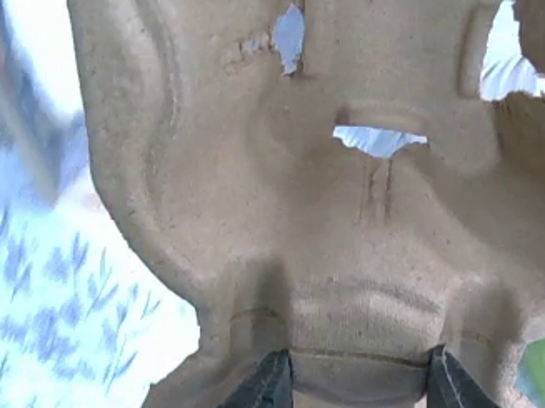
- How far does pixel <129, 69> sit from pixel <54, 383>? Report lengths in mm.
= 383
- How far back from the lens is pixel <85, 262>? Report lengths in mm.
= 459
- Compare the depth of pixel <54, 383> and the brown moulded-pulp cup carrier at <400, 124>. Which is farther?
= pixel <54, 383>
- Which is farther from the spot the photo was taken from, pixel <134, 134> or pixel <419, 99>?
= pixel <419, 99>
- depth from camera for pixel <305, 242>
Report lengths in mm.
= 141
